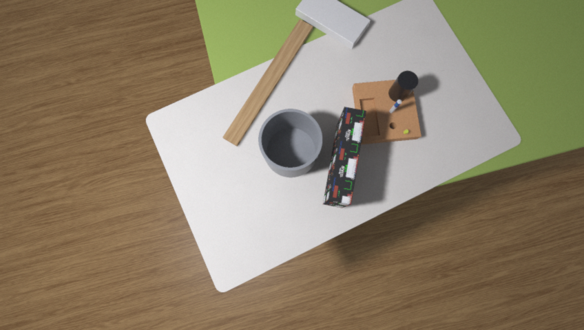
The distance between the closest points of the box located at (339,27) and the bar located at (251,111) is 0.006 metres.
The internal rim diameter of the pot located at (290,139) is 0.092 metres.
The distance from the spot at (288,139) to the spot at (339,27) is 0.236 metres.
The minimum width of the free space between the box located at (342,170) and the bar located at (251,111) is 0.137 metres.
